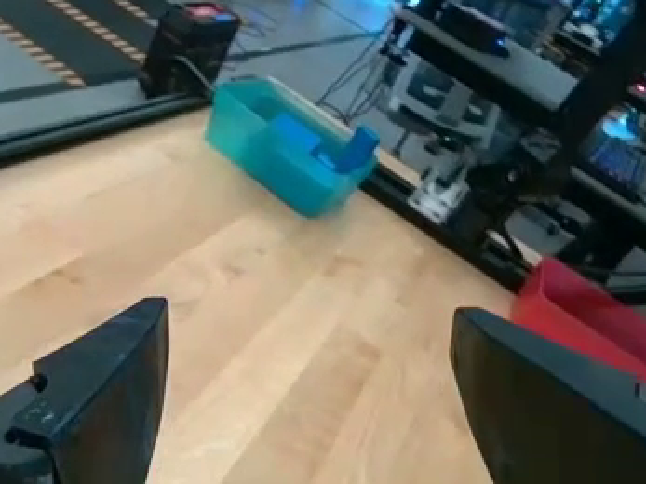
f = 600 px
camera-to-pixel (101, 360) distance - 3 in
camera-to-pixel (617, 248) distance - 50 in
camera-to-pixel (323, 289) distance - 23 in
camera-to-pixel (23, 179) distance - 20 in
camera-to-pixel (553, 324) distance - 26 in
